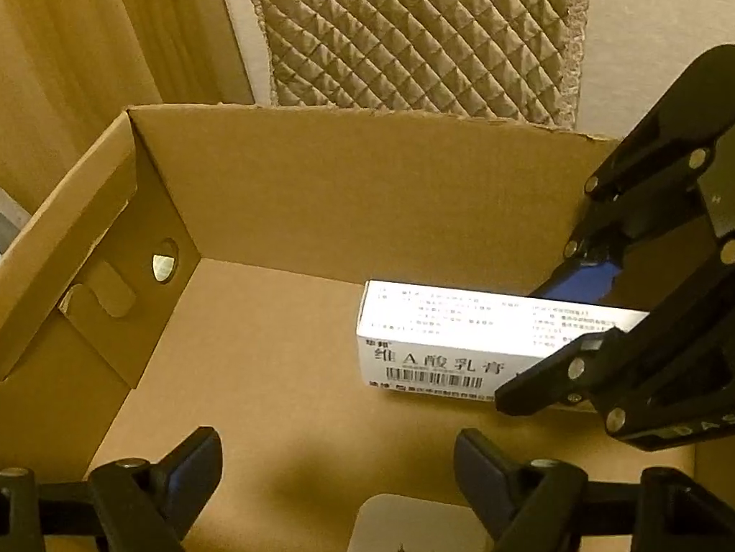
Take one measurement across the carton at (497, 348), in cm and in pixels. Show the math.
Physical size ≈ 4.1 cm
Opposite edges: (492, 399), (504, 294)
Apparent size = √((504 − 492)² + (399 − 294)²) = 106 px
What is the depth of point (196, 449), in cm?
12.5
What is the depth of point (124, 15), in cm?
51.8
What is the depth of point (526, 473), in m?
0.104
